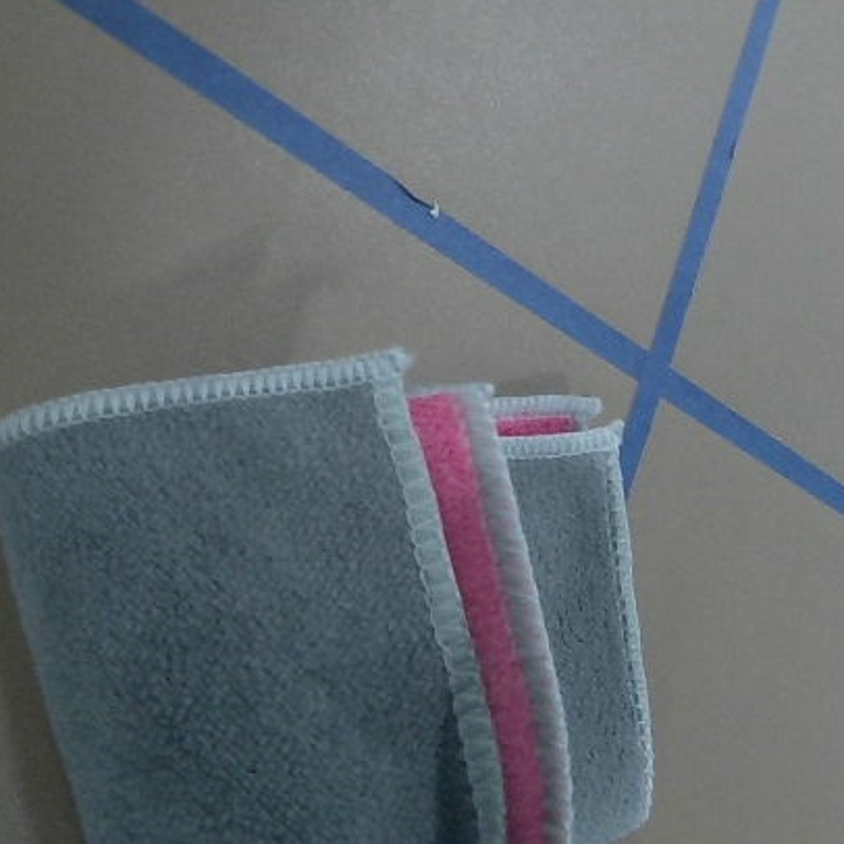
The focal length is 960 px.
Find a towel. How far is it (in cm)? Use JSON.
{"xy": [265, 558], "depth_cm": 19.6}
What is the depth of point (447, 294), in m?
0.257
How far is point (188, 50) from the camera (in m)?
0.221
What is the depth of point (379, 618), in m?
0.200
